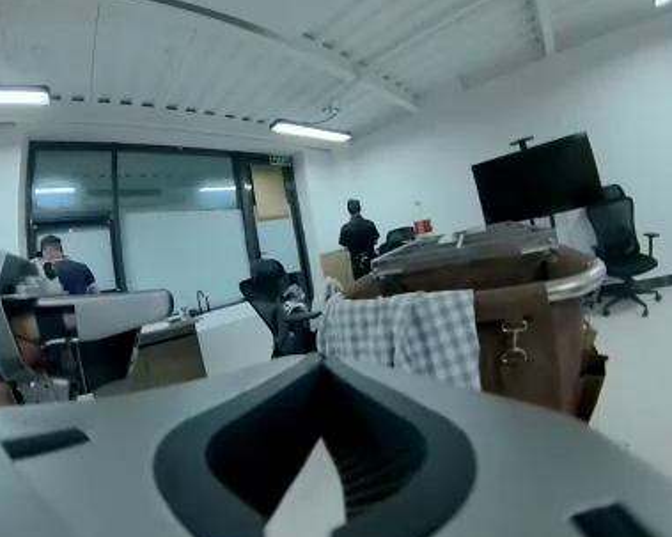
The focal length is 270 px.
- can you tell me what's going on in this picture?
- it's a wide-angle view of a bright office-like room with a brown cart draped in checked fabric, some black chairs, a big dark screen and two people in the background.
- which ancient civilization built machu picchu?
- machu picchu was built by the inca.
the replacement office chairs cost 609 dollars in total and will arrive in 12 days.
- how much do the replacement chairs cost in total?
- they cost 609 dollars in total.
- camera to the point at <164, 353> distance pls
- Approx. 5.4 feet.
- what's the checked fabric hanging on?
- the side of the brown cart
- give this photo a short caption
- robot's view of a busy white workroom
